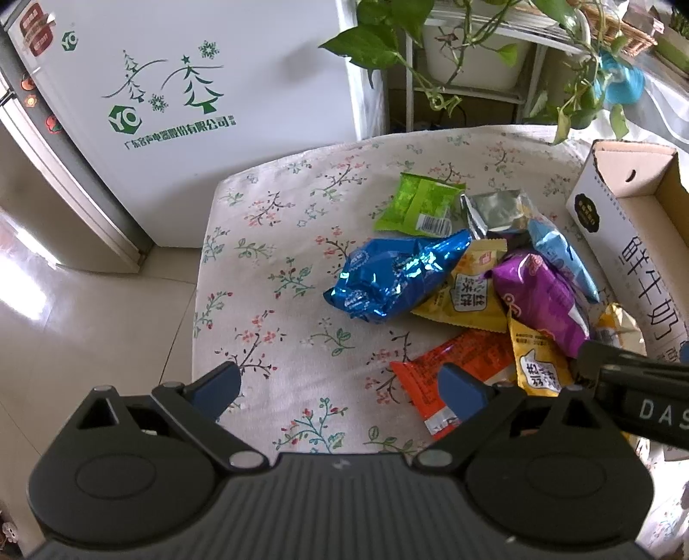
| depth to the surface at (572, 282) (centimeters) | 19 |
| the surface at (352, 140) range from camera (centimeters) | 36 |
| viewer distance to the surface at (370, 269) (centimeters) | 19 |
